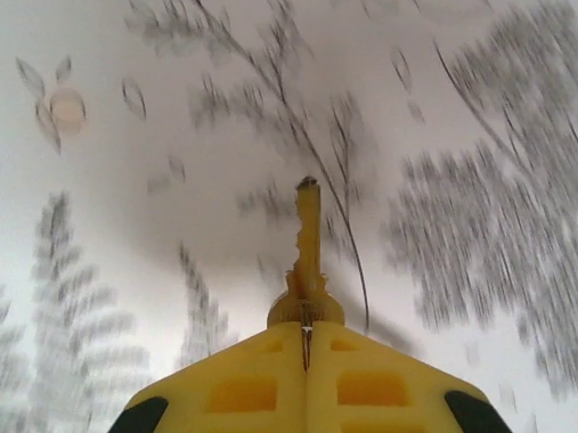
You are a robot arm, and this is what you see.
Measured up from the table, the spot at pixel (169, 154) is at 0 millimeters.
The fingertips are 19 millimeters off the table.
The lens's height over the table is 105 millimeters.
